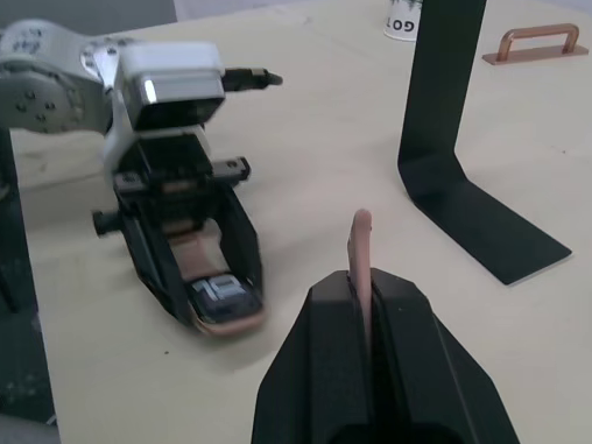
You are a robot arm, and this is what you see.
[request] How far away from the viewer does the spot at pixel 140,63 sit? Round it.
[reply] 21 cm
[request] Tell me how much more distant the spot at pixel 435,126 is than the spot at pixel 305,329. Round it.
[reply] 25 cm
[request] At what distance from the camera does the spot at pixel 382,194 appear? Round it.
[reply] 33 cm
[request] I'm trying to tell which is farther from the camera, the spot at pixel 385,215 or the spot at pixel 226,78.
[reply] the spot at pixel 385,215
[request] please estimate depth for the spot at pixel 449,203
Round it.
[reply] 32 cm
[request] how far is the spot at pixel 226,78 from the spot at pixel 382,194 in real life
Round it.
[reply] 14 cm
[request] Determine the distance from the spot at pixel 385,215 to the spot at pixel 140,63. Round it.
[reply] 18 cm
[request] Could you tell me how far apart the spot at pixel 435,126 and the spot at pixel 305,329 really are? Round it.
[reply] 28 cm
